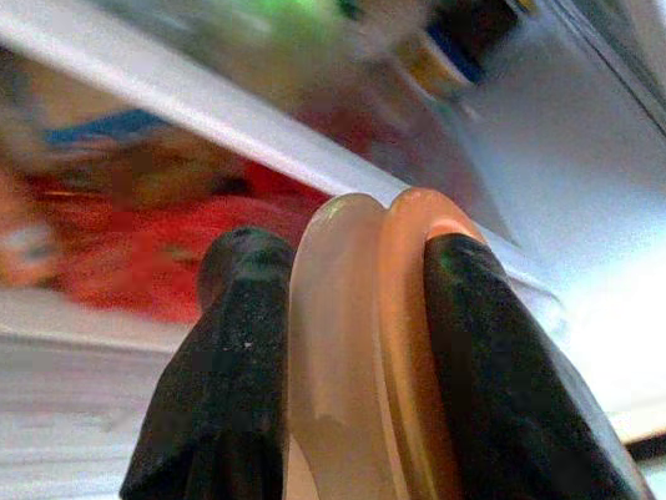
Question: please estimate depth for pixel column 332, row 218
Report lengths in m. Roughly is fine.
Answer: Roughly 0.10 meters.

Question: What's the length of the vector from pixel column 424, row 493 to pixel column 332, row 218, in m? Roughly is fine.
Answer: About 0.05 meters.

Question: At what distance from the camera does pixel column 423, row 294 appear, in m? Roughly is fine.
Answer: 0.08 meters or so.

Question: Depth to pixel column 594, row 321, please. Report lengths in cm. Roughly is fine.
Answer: It's about 44 centimeters away.

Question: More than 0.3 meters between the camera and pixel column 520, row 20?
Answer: Yep.

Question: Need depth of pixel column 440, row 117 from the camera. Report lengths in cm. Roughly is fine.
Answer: Pixel column 440, row 117 sits about 52 centimeters away.

